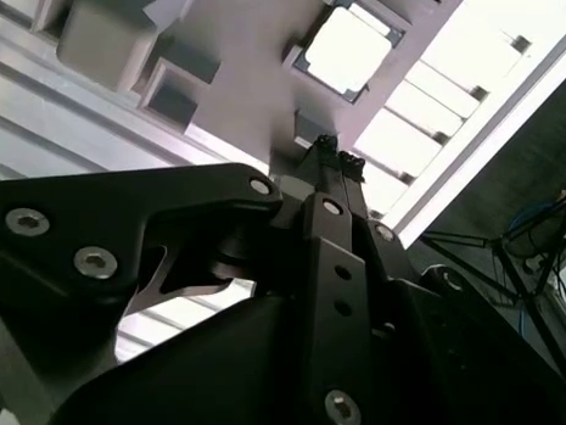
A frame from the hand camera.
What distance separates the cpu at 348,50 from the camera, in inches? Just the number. 12
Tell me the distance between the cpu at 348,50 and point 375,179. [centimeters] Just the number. 11
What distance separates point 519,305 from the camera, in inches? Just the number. 43
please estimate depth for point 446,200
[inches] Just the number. 15
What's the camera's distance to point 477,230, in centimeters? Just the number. 142
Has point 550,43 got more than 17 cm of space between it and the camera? Yes.
